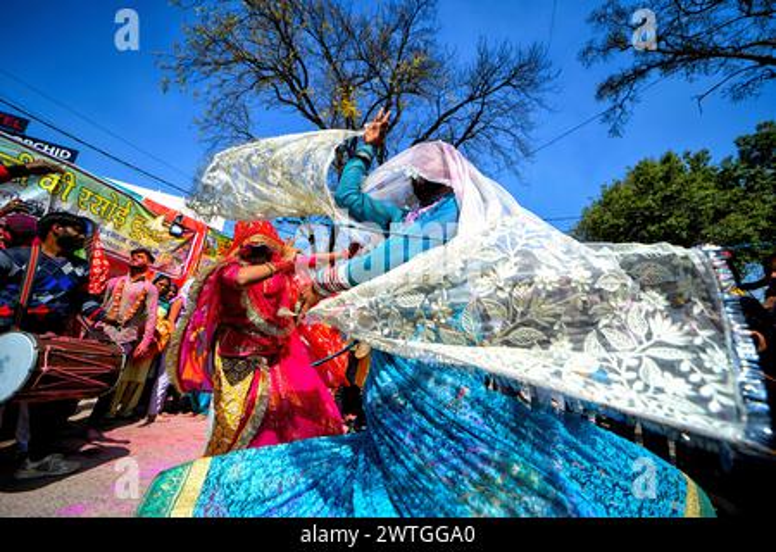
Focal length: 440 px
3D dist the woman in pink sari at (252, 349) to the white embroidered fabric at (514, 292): 6.8 feet
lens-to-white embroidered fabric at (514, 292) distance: 4.8 feet
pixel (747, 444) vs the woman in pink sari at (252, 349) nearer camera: pixel (747, 444)
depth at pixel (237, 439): 8.9 feet
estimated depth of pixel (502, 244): 5.1 feet
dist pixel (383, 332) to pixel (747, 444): 3.5 feet
